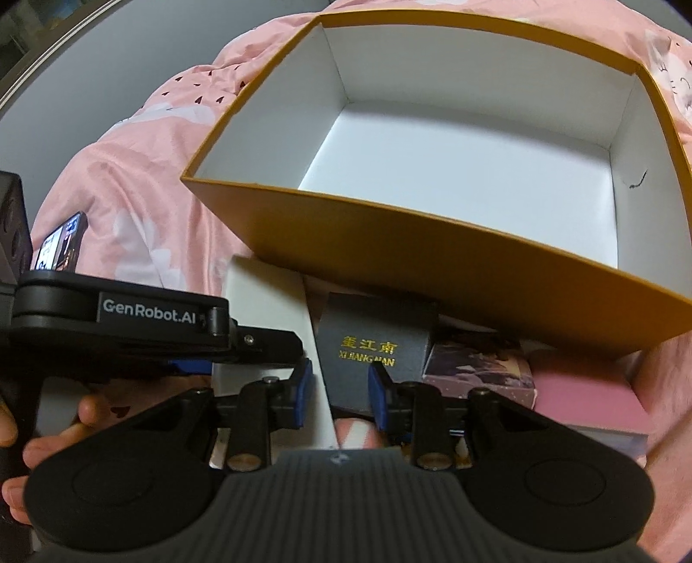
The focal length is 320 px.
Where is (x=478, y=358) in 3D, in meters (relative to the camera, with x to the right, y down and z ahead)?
(0.075, 0.036, 0.163)

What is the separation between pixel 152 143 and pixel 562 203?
40.0 centimetres

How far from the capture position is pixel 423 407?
0.277 feet

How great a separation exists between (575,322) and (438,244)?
95 mm

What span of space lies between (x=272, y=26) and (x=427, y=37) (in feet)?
1.390

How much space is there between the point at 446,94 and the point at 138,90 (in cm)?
124.7

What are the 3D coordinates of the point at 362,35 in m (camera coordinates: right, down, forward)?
(0.019, -0.240, 0.231)

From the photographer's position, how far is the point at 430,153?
27.2cm

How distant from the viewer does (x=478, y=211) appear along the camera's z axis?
0.238m

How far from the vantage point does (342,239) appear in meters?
0.167

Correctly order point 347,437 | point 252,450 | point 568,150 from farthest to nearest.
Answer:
point 568,150 → point 347,437 → point 252,450

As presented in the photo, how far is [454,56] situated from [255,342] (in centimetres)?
28.2

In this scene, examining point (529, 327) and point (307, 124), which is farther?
point (307, 124)

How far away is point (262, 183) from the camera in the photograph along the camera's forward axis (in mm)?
241

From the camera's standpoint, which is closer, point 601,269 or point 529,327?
point 601,269

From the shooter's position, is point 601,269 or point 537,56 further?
point 537,56

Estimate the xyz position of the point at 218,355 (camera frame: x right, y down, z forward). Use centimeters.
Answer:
(-5.3, 2.7, 12.9)

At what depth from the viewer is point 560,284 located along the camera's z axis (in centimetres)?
12.1

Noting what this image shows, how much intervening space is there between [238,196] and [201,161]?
47 millimetres

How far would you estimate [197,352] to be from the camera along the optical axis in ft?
0.382

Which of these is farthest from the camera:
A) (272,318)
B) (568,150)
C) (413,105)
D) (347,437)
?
(413,105)

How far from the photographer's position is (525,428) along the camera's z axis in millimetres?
68

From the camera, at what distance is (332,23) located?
22.6 cm
